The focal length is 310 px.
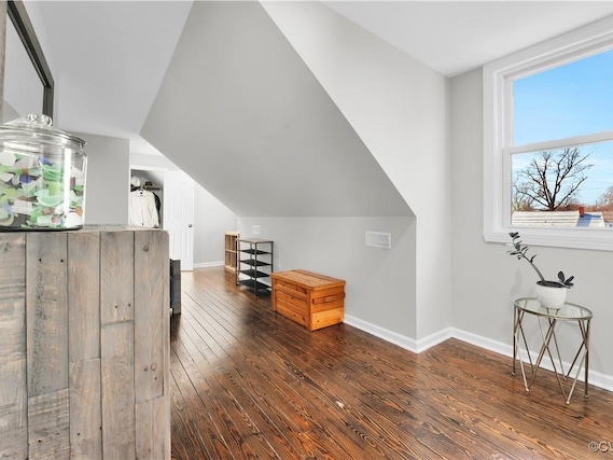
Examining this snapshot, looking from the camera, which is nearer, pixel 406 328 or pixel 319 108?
pixel 319 108

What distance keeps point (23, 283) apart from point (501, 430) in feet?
7.04

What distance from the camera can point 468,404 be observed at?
73.1 inches

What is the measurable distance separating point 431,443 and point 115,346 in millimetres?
1538

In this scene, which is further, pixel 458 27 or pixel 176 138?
pixel 176 138

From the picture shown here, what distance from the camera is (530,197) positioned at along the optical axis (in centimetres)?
246

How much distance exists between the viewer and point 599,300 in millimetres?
2058

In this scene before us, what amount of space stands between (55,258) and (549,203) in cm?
296

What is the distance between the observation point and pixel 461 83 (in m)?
2.76

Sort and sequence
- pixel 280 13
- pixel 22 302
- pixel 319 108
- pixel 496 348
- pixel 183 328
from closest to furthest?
1. pixel 22 302
2. pixel 280 13
3. pixel 319 108
4. pixel 496 348
5. pixel 183 328

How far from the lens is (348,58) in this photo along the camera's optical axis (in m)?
2.06

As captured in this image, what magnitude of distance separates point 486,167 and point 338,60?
60.8 inches

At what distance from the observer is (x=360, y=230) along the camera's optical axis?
3.11m

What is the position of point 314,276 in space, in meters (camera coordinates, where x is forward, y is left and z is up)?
(3.54, -0.09, -0.53)

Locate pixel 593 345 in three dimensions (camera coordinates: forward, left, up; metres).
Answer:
(2.09, -1.96, -0.79)

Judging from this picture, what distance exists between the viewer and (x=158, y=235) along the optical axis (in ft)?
3.03

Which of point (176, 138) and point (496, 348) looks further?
point (176, 138)

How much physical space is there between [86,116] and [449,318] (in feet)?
14.6

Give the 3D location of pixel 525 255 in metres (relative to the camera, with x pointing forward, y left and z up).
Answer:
(2.38, -1.70, -0.20)

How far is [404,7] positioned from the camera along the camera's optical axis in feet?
6.21

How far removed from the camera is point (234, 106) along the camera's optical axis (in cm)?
261

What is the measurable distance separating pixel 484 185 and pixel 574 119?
0.72 metres

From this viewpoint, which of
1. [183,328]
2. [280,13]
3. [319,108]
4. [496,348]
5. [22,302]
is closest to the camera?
[22,302]
